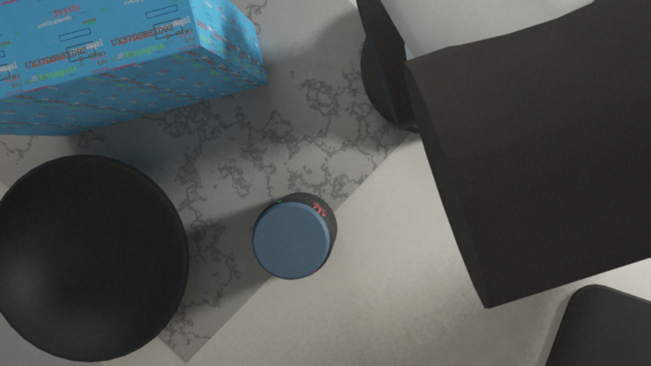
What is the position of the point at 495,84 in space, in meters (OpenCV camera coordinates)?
(0.053, -0.031, 0.245)

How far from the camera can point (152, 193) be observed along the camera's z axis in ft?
2.318

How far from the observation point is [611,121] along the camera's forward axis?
23.5 cm

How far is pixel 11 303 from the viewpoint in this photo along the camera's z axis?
70.9cm

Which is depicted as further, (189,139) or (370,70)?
(189,139)

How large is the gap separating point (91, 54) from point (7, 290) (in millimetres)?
351

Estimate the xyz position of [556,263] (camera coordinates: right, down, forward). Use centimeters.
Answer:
(7.3, 2.6, 25.0)

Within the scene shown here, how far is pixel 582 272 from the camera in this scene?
0.852 ft

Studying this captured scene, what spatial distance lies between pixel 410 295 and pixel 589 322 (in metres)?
0.161

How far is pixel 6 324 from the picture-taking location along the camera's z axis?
1.647m

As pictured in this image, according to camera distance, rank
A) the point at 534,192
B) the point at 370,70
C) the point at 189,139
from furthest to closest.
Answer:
the point at 189,139
the point at 370,70
the point at 534,192

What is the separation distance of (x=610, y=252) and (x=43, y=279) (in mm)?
601

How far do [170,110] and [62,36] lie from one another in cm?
28.5

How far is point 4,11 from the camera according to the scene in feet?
1.466

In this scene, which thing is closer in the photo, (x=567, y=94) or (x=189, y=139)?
(x=567, y=94)

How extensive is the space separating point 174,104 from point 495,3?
1.526 feet

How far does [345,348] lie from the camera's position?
2.404 ft

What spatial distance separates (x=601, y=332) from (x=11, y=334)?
4.320 feet

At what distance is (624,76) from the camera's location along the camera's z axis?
0.238 meters

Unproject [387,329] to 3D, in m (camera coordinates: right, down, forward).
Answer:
(0.058, 0.135, 0.730)

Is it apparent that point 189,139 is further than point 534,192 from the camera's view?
Yes

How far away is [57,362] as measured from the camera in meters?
1.645

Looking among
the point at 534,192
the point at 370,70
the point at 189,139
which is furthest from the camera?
the point at 189,139
